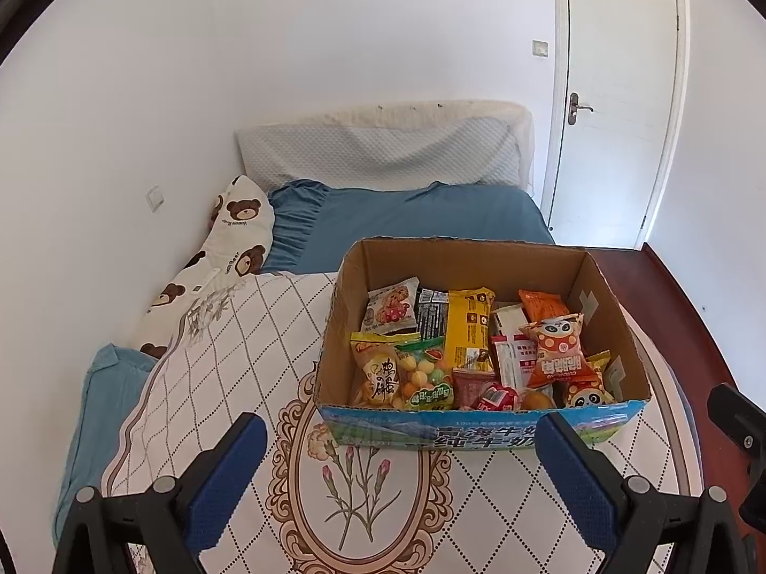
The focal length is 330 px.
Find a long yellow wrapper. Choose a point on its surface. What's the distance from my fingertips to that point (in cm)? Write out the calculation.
Where the fingertips would meet: at (399, 403), depth ≈ 13.1 cm
Long yellow wrapper: at (469, 330), depth ≈ 39.4 cm
Forward = object depth − fingertip depth = 39.4 − 13.1 = 26.3 cm
Right of the fingertips ≈ 8.4 cm
Down from the fingertips ≈ -1.9 cm
Total distance = √(forward² + right² + down²) = √(26.3² + 8.4² + (-1.9)²) = 27.7 cm
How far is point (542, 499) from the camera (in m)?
0.286
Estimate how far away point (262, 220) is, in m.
1.289
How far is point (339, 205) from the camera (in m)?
1.466
